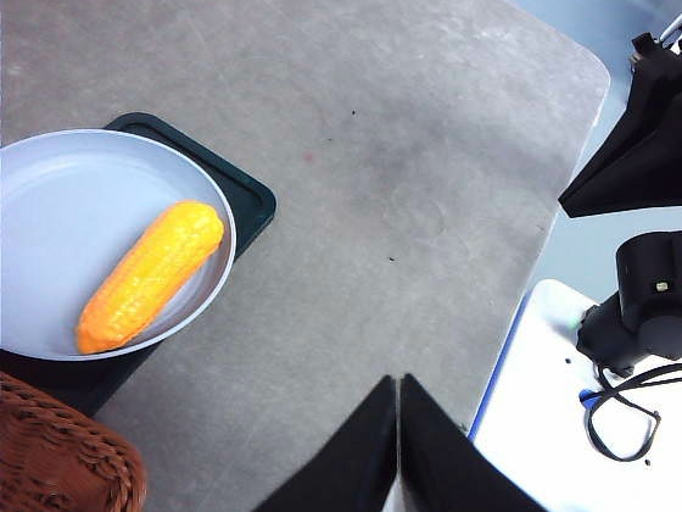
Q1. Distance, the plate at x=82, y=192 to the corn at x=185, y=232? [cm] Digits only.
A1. 11.2

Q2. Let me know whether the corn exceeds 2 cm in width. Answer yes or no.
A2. yes

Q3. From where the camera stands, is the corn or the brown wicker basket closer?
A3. brown wicker basket

